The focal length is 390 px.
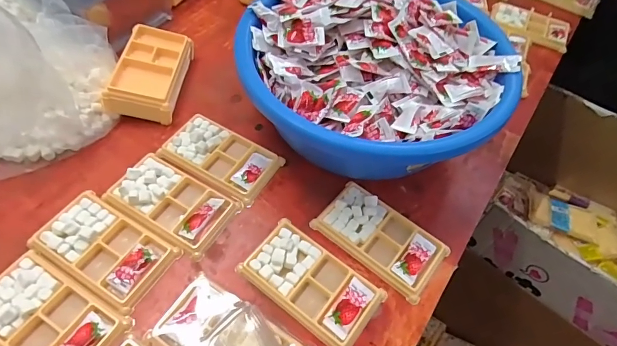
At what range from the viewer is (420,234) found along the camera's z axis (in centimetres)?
44.2

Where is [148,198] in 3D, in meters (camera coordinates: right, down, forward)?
(-0.177, 0.028, 0.438)

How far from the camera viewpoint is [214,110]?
0.536 meters

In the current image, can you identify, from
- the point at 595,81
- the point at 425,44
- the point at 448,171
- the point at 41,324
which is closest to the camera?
the point at 41,324

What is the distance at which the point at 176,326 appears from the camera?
0.370 m

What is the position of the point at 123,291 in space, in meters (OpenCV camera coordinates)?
(-0.180, 0.116, 0.384)

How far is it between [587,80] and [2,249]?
1.248 meters

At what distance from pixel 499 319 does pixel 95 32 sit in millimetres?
867

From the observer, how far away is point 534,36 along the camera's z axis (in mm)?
691

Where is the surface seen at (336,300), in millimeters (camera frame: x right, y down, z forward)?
(28, 127, 392)

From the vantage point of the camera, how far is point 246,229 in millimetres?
444

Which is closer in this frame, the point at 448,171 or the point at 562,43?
the point at 448,171

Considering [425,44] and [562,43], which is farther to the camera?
[562,43]

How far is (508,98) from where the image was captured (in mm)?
428

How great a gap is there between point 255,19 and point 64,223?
0.311m

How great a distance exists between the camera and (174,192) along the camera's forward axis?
17.79 inches

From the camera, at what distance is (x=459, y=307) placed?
2.846ft

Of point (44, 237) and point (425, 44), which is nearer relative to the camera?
point (44, 237)

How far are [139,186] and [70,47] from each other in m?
0.216

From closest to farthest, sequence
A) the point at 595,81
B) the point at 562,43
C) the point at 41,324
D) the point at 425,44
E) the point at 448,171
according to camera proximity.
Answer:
1. the point at 41,324
2. the point at 425,44
3. the point at 448,171
4. the point at 562,43
5. the point at 595,81

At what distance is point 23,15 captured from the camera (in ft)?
1.748

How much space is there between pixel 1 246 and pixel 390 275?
41.1 cm

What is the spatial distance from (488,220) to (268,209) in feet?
1.299
